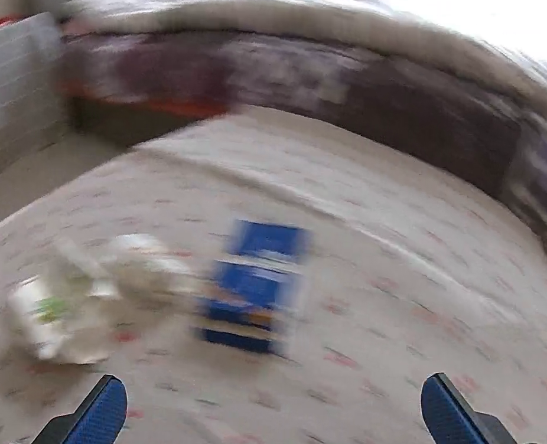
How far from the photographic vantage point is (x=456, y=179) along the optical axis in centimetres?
39.0

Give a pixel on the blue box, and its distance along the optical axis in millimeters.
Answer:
(256, 286), 242 millimeters

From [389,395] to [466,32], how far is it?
1.776 ft

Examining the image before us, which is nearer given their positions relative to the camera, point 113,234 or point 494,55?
point 113,234

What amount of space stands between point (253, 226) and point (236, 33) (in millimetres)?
563

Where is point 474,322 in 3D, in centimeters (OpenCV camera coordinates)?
(15.0, 7.0, 23.3)

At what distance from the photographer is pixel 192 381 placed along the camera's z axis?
0.681 ft

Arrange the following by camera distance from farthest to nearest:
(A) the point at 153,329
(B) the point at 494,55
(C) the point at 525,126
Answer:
(B) the point at 494,55 → (C) the point at 525,126 → (A) the point at 153,329

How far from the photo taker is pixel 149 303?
25.8cm

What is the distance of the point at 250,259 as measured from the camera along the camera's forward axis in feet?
0.86

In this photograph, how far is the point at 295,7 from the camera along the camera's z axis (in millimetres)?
611

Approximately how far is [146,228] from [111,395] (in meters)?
0.25

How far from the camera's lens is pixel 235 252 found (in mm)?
268

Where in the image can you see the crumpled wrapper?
[146, 265]

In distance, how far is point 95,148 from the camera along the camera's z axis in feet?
3.59

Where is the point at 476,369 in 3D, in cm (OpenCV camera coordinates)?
(13.8, 9.5, 20.4)

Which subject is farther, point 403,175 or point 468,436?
point 403,175

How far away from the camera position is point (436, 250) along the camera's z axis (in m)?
0.29

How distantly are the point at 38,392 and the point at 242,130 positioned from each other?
0.38 metres

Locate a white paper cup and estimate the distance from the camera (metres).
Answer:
[49,315], 0.210 metres
